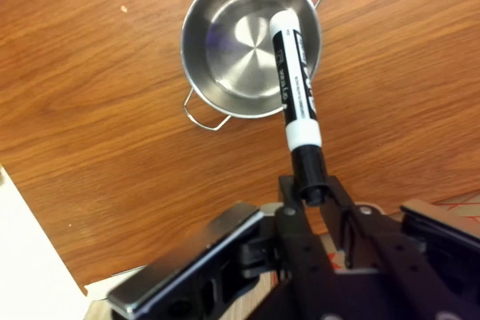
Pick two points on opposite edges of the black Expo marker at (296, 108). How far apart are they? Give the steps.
True size ≈ 1.6 cm
Edges: (284, 111), (314, 105)
Size in the image = √((314 − 284)² + (111 − 105)²) = 31 px
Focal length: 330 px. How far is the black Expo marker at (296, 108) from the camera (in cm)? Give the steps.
Distance = focal length × true size ÷ size in the image = 330 × 1.6 ÷ 31 = 17.0 cm
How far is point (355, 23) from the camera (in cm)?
27.5
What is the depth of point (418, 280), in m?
0.080
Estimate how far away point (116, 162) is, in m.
0.330
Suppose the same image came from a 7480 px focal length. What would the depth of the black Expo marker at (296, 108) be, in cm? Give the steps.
Distance = focal length × true size ÷ size in the image = 7480 × 1.6 ÷ 31 = 386.1 cm
